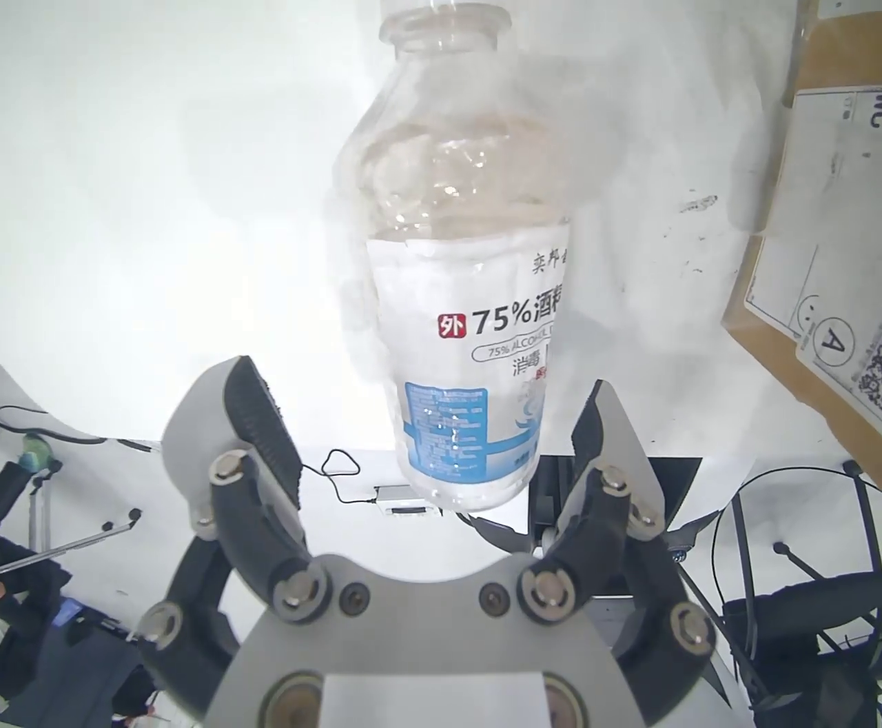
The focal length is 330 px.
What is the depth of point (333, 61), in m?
0.103
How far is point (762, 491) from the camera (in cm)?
110.3
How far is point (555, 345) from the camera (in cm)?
16.2
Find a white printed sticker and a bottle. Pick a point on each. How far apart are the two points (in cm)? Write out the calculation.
White printed sticker: at (466, 311), depth ≈ 8.6 cm
Bottle: at (448, 173), depth ≈ 7.3 cm
Gap in the image plane ≈ 3.0 cm
Depth gap = 8.6 - 7.3 = 1.3 cm
Straight-line distance = √(gap in the image plane² + depth gap²) = √(3.0² + 1.3²) = 3.3 cm
